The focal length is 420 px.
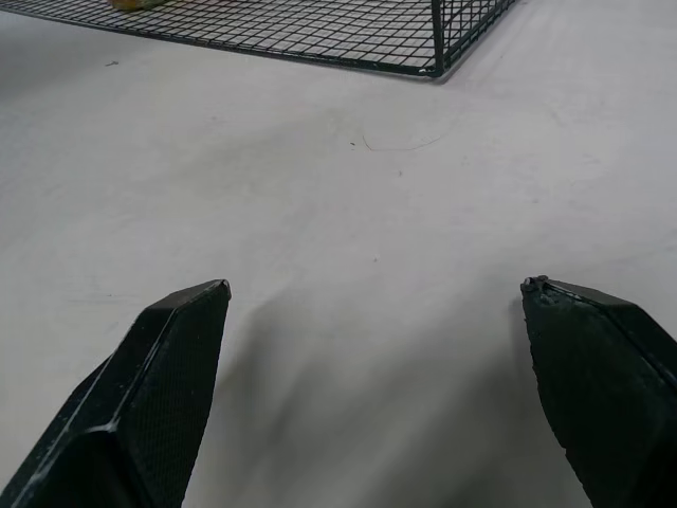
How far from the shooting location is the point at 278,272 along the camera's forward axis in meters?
0.128

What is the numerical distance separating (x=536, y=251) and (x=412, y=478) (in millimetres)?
72

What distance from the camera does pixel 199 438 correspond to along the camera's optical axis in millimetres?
78

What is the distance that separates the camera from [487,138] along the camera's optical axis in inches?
6.26

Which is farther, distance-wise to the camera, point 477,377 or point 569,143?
point 569,143

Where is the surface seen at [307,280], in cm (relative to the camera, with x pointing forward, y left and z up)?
(12.4, 0.8, -0.8)

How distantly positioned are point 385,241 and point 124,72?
0.218 metres

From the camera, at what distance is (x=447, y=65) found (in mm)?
197

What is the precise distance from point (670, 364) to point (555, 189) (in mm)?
87

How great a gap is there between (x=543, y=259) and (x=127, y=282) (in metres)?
0.127

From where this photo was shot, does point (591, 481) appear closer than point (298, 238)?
Yes

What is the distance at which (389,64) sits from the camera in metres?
0.204

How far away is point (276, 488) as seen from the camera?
0.087 m

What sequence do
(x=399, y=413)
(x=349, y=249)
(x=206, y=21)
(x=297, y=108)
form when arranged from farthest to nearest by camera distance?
(x=206, y=21)
(x=297, y=108)
(x=349, y=249)
(x=399, y=413)

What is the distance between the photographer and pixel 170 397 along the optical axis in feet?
0.222

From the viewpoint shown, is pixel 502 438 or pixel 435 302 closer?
pixel 502 438

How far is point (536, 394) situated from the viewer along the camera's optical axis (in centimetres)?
9.5

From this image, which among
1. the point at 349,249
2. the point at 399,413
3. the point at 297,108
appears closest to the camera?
the point at 399,413

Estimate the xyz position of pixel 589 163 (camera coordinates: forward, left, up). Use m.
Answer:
(0.142, -0.088, 0.031)

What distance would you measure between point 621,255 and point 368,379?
7.9 cm

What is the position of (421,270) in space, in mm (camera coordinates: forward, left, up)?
(121, -26, -5)

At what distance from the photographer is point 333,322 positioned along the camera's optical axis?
0.373 feet

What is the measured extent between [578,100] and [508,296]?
0.108 meters
